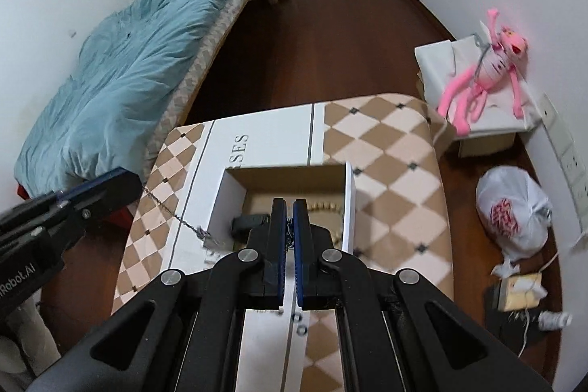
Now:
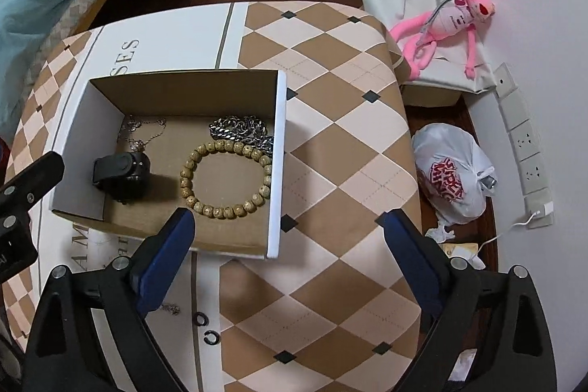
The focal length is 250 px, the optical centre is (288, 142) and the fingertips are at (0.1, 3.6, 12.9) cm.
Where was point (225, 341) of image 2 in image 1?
[310, 332]
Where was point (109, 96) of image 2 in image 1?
[238, 179]
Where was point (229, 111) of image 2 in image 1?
[317, 187]
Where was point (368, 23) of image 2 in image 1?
[411, 106]
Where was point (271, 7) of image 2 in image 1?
[340, 105]
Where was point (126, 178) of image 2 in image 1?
[257, 228]
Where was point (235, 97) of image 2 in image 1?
[320, 179]
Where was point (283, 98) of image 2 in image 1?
[349, 179]
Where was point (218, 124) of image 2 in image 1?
[310, 195]
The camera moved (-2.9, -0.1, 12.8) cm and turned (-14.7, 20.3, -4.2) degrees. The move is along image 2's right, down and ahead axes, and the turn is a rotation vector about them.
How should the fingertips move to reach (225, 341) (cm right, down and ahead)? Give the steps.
Match in image 1: (310, 332)
Lens distortion: significant, but it mostly cancels in the depth
With the camera's turn undone = (310, 332) rotated by (14.7, -20.3, 4.2) degrees = (212, 248)
Disparity in y = 248 − 341 = -93 px
Pixels from centre = 248 − 142 = 106 px
Depth = (focal length × move down − pixels from centre × move ahead) ÷ disparity = (250 × (-0.1) − 106 × 12.8) ÷ (-93) = (-25 − 1356.8) ÷ (-93) = -1381.8 ÷ (-93) = 14.9 cm
Right of the camera ≈ -5.1 cm
Down from the camera ≈ 16.1 cm
Offset = (right, down, depth) − fingertips = (-5.1, 16.1, 14.9) − (0.1, 3.6, 12.9) = (-5.2, 12.5, 2.0) cm
Between the fingers? no
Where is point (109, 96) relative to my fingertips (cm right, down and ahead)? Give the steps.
Match in image 1: (238, 179)
Lens distortion: too large to triangulate
Estimated depth ≈ 18.8 cm
Right of the camera ≈ -17.0 cm
Down from the camera ≈ -4.3 cm
Offset = (right, down, depth) − fingertips = (-17.0, -4.3, 18.8) − (0.1, 3.6, 12.9) = (-17.1, -7.9, 5.9) cm
Between the fingers? no
